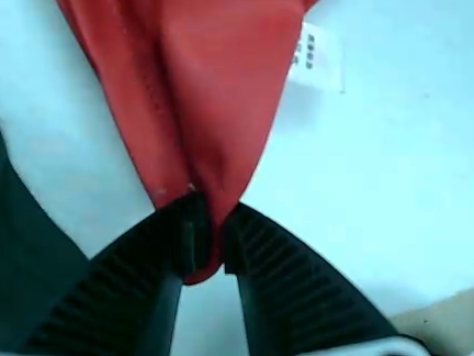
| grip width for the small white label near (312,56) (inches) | 0.5 |
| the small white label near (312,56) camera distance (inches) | 5.1 |
